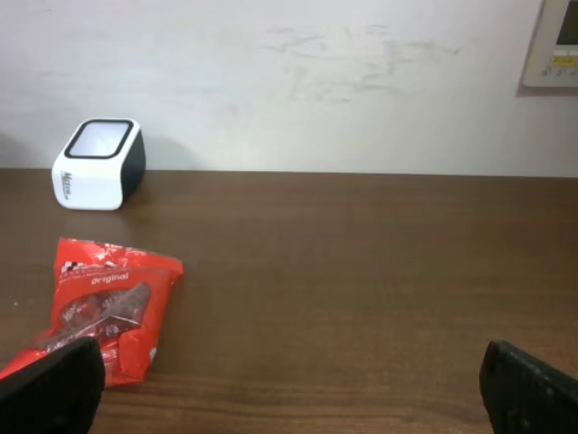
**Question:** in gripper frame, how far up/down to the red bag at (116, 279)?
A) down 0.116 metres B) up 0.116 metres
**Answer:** A)

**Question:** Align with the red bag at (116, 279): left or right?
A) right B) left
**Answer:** B)

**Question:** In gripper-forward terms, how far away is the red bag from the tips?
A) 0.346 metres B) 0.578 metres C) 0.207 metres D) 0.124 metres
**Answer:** C)

